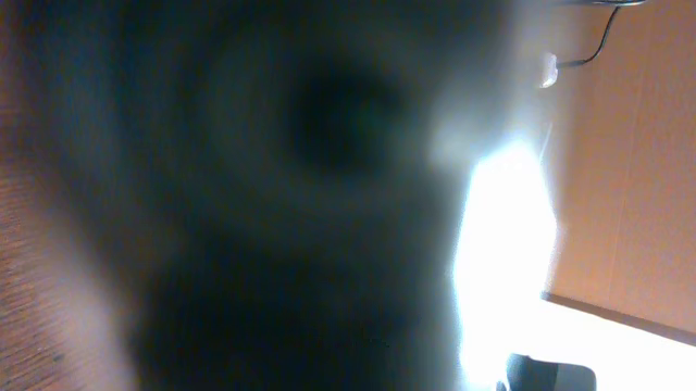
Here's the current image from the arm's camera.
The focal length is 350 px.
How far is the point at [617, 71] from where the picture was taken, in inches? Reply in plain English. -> 28.2 inches.
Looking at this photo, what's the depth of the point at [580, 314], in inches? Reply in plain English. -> 35.3 inches, roughly.
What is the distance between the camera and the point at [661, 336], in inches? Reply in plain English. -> I'd estimate 32.0 inches.
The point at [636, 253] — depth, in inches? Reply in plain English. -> Close to 31.2 inches.
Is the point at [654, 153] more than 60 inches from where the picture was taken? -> No.
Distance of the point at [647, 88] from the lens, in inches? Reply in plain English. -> Roughly 27.7 inches.
